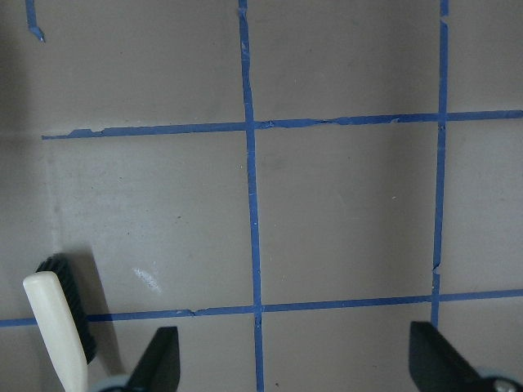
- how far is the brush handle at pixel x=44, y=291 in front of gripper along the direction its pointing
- 26.0 centimeters.
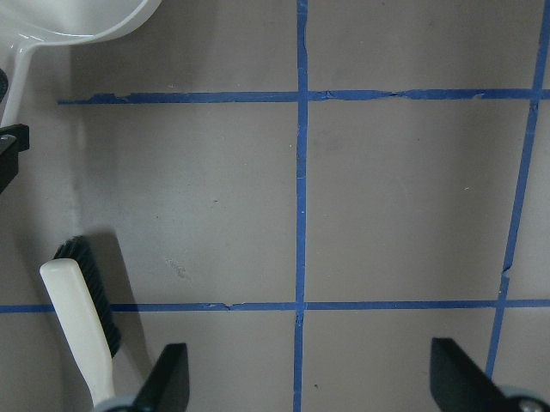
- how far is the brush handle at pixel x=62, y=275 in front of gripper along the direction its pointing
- 23.4 centimeters.
